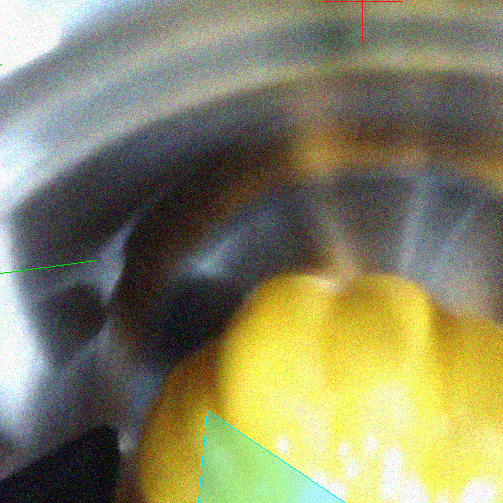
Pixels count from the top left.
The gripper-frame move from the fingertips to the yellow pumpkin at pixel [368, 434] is 1 millimeter right, 21 millimeters up and 28 millimeters back.
